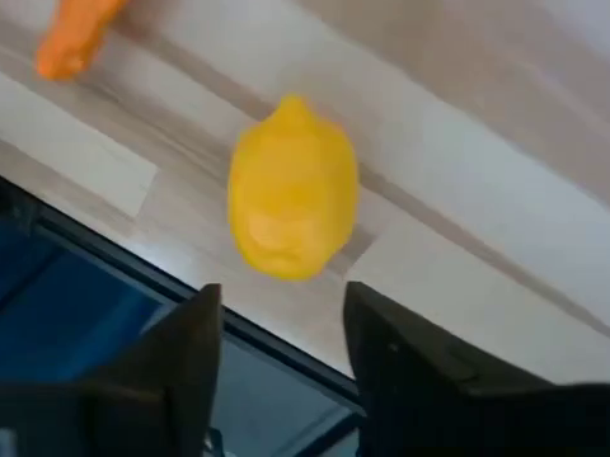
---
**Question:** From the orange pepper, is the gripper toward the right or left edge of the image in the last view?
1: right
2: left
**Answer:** 1

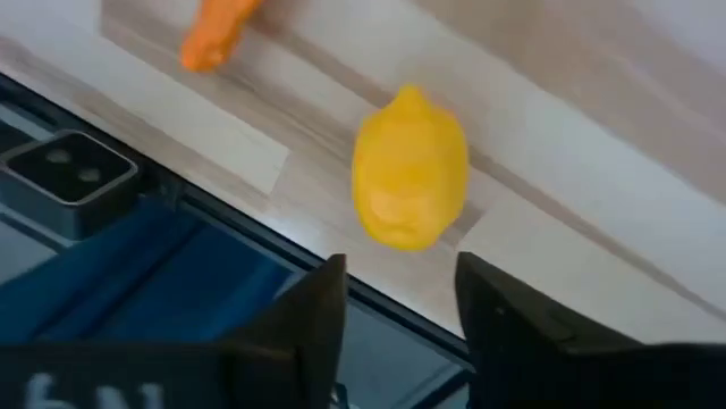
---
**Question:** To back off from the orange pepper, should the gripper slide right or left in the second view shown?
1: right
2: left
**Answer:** 1

